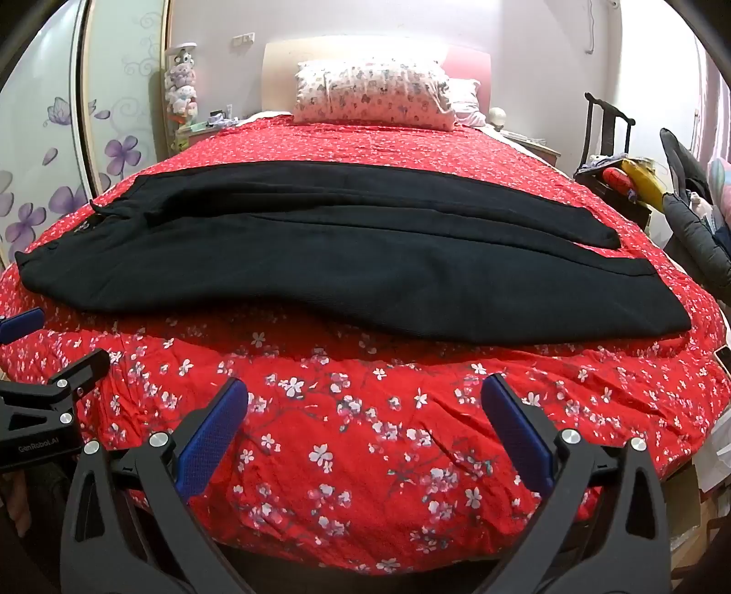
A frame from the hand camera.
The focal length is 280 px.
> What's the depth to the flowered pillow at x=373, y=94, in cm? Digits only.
93.6
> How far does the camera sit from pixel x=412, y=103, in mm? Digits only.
945
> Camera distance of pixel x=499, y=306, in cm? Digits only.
17.2
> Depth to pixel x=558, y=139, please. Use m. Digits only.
1.485
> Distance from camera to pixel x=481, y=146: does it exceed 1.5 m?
no
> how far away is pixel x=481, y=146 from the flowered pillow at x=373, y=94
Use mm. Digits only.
490
